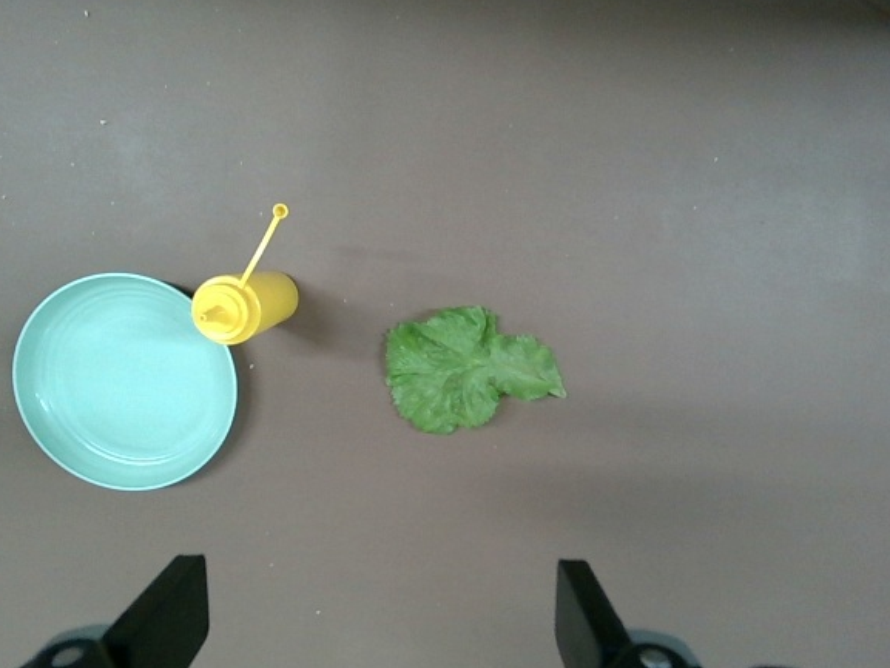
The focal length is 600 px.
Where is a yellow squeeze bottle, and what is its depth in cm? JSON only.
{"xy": [246, 306], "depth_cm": 39.6}
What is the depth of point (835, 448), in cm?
57.6
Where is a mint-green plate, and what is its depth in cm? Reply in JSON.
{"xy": [122, 381], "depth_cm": 54.8}
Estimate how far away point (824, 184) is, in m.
0.536
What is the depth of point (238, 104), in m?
0.517
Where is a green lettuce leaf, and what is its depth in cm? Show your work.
Position in the image: (469, 369)
Opposite edges: (388, 391), (540, 342)
Apparent span = sqrt((540 - 388)^2 + (391 - 342)^2) = 160 px
Real span ≈ 14.7 cm
Depth = focal length * real span / apparent span = 600 * 14.7 / 160 = 55.1 cm
